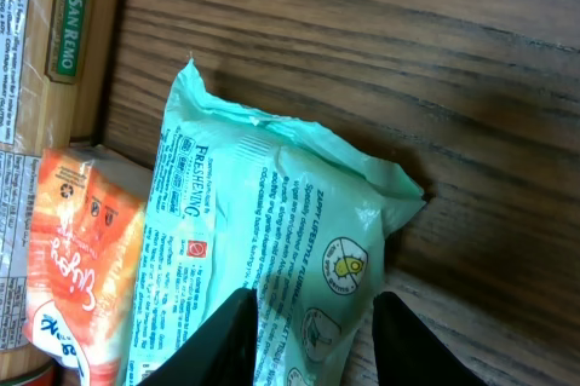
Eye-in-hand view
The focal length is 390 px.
In the left-right direction, the pale green packet near (277, 208) is displaced from the claw by 0.9 cm to the left.
Projected onto the approach axis, the distance from the fingertips to the pale green packet near (277, 208) comes to 0.7 cm.
